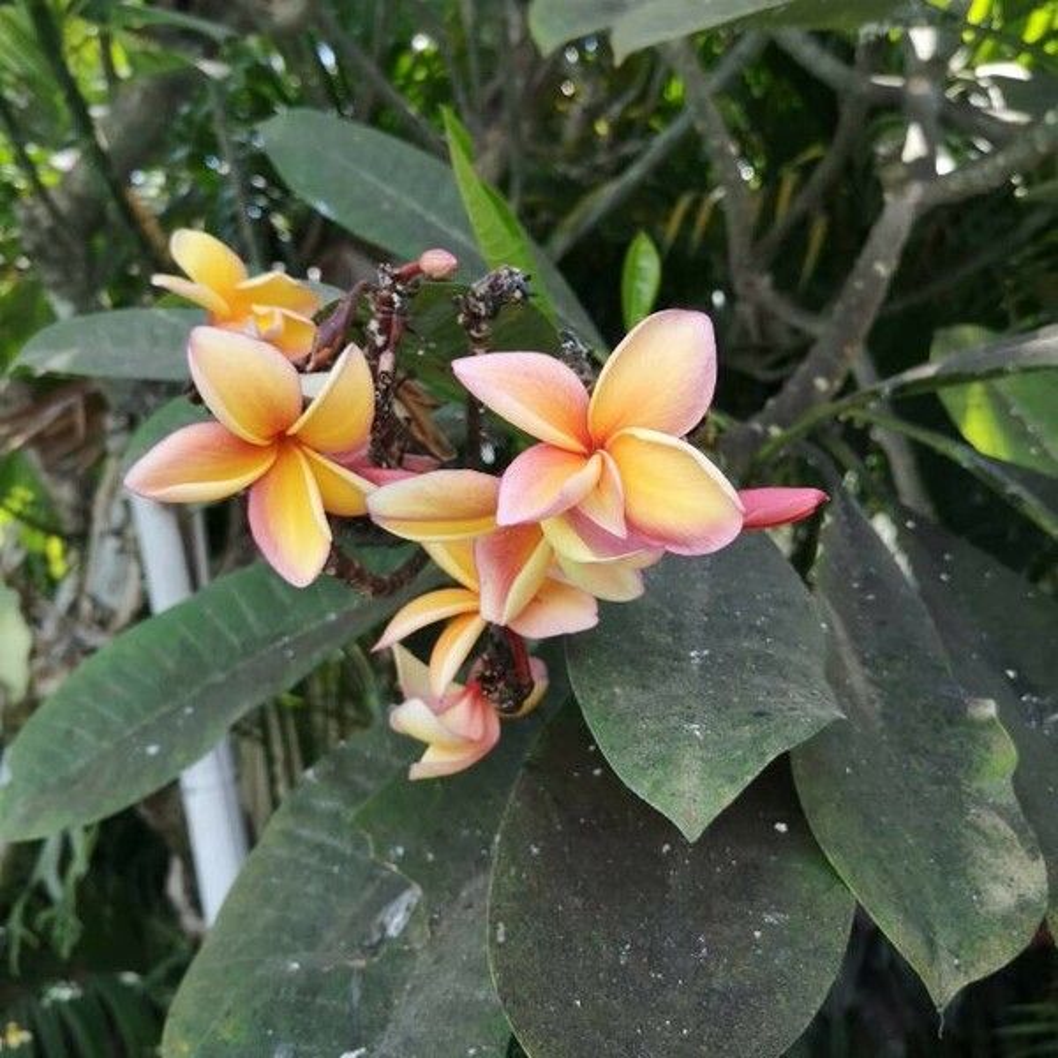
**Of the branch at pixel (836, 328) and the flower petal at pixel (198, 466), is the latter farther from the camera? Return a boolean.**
false

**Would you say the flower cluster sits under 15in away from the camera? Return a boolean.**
false

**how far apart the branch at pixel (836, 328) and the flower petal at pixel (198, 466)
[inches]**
about 16in

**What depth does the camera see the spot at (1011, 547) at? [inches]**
about 40in

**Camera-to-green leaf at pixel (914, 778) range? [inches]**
about 23in

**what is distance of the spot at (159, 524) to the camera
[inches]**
about 37in

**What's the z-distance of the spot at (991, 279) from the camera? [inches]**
about 44in

